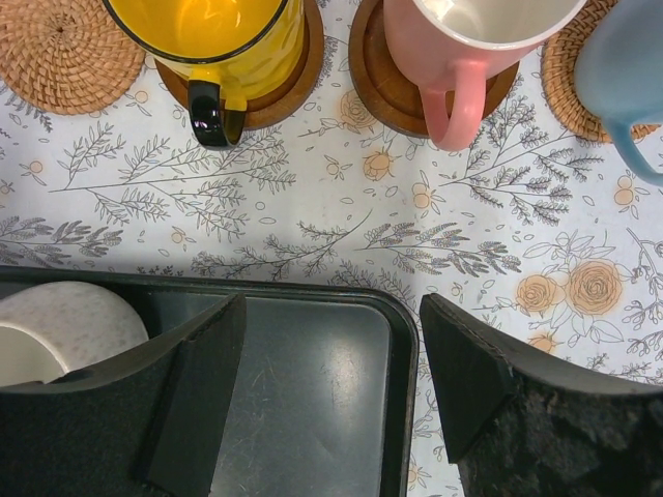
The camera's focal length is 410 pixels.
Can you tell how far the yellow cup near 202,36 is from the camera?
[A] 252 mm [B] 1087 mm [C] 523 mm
[A]
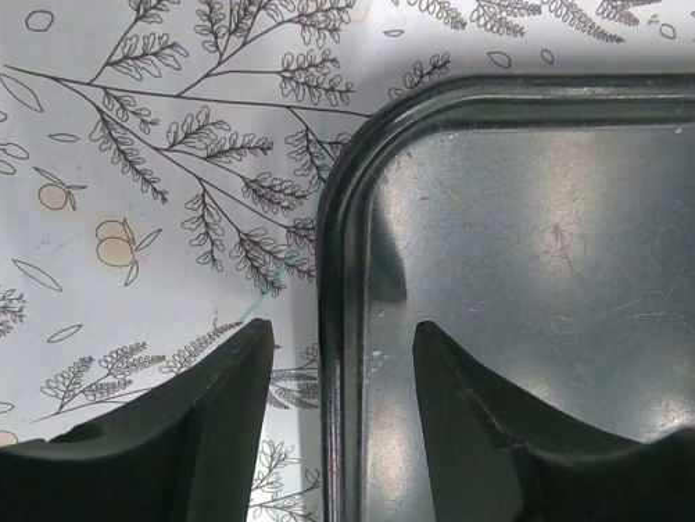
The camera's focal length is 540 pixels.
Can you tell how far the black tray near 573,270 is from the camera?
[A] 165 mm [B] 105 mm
[A]
